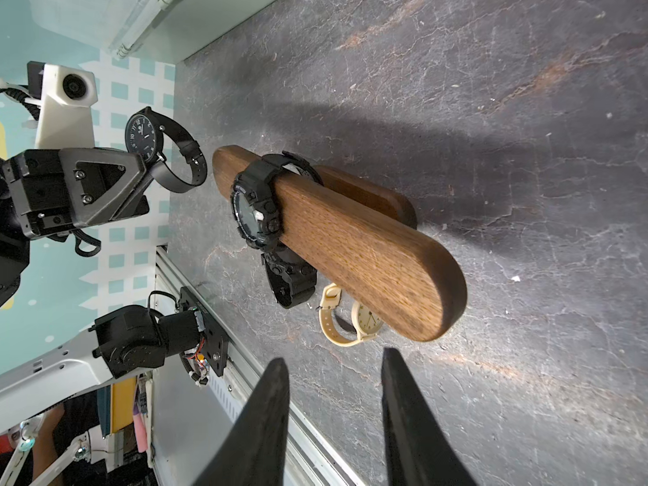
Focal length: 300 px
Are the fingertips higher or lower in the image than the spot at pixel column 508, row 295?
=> Lower.
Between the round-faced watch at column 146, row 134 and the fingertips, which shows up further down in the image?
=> The fingertips.
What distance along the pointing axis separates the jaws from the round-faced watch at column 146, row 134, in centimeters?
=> About 18.9 centimeters.
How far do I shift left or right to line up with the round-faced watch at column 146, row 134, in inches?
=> 6.2 inches left.
